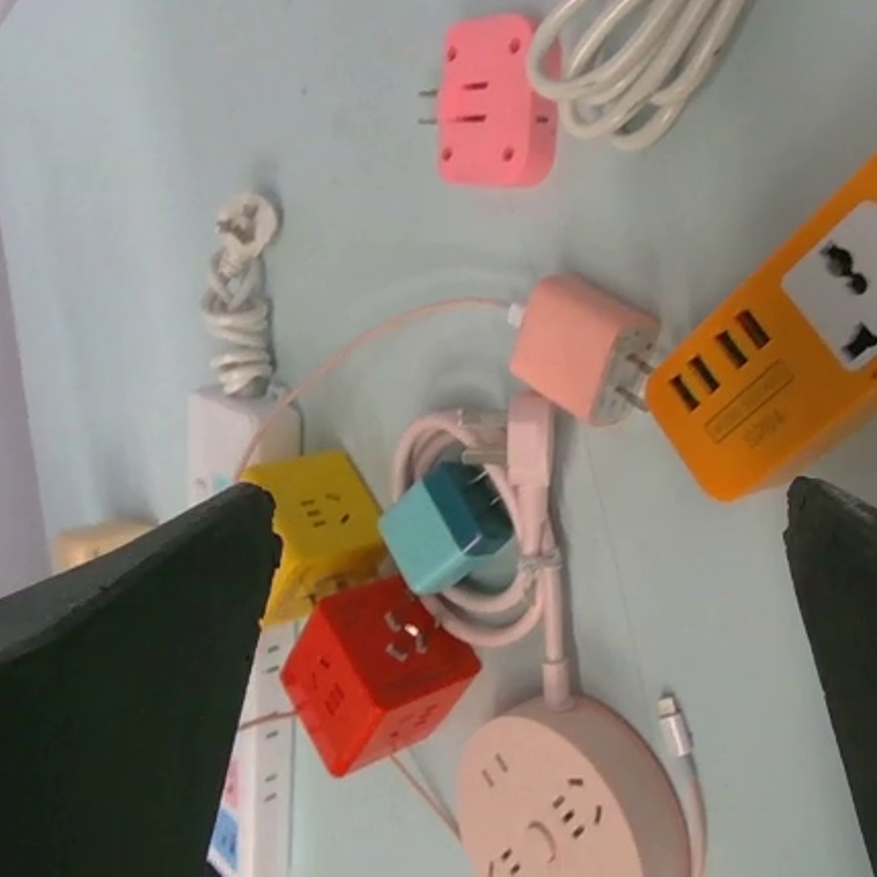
If paint floods the photo upward from the bottom, does the yellow cube at (324,514) stay clear of it longer than the pink adapter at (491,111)?

No

Which side of the yellow cube at (324,514) is the pink adapter on, left or right?

Right

After rotating the image 360 degrees, does the pink adapter appear to the left of the yellow cube at (324,514)?

No

